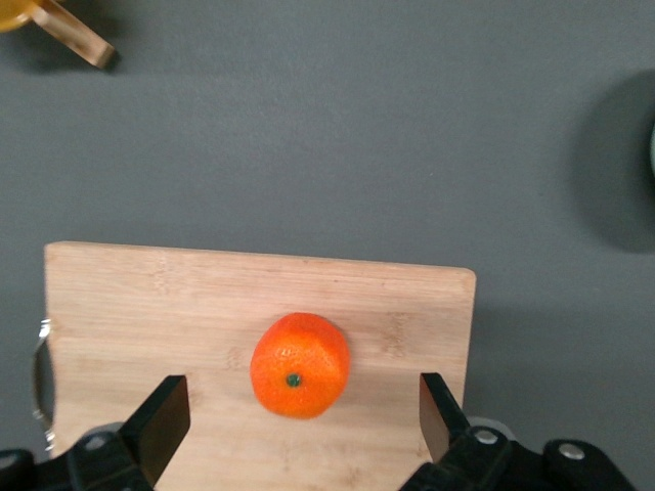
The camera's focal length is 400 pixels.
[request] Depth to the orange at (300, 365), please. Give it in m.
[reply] 0.254 meters.
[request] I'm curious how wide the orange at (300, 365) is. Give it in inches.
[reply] 2.6 inches.
